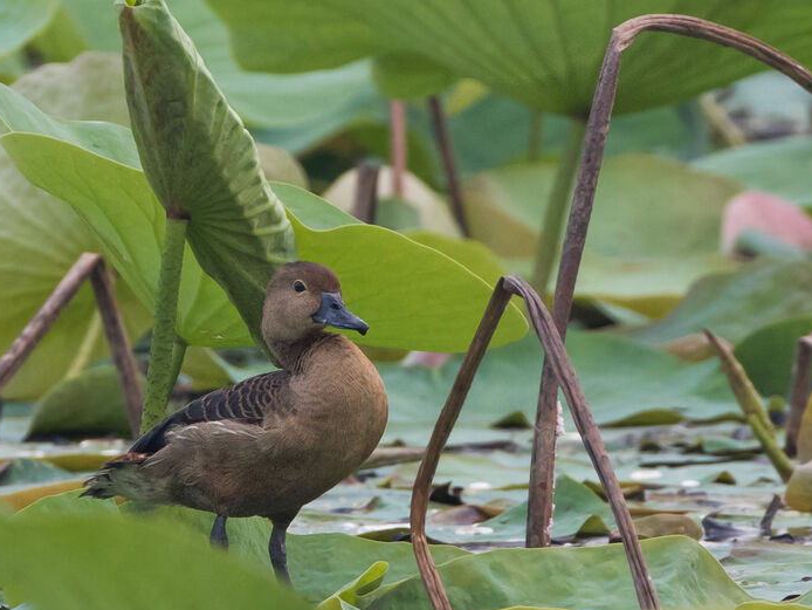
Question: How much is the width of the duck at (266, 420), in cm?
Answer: 13.2

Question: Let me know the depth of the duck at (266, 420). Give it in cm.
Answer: 189.4

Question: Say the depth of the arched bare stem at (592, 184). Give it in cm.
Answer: 185.9

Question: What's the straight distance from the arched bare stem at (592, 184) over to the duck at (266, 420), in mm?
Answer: 371

